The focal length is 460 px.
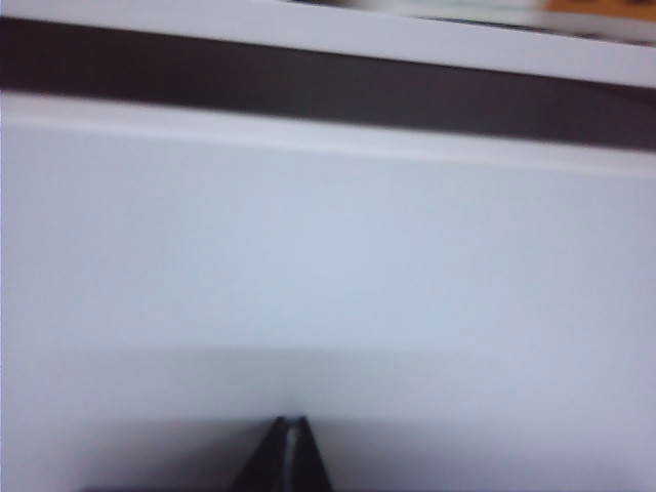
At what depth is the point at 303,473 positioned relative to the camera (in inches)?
3.14

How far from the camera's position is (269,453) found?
0.08 m

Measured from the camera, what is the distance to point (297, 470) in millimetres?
80

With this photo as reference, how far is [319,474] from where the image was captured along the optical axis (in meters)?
0.08
